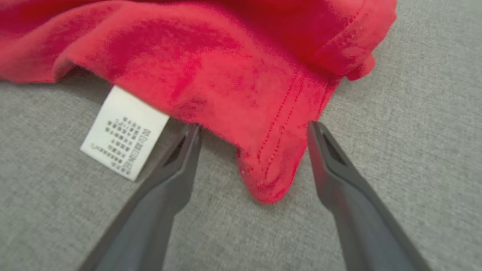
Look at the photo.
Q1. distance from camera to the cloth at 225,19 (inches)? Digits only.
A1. 4.8

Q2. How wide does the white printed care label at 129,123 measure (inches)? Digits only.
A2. 1.0

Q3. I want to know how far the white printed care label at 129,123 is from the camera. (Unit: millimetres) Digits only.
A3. 107

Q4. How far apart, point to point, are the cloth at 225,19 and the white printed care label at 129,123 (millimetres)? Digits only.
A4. 62

